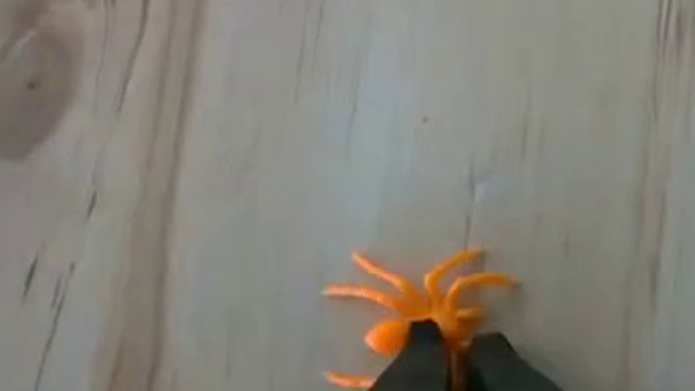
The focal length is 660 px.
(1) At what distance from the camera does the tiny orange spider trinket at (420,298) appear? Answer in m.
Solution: 0.088
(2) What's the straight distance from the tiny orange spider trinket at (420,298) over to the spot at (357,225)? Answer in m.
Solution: 0.013
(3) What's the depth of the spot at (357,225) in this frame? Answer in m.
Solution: 0.090
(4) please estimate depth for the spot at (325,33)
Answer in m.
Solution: 0.095
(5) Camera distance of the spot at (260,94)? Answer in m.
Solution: 0.094
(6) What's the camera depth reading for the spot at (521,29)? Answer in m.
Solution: 0.092
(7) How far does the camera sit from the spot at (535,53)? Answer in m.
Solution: 0.091
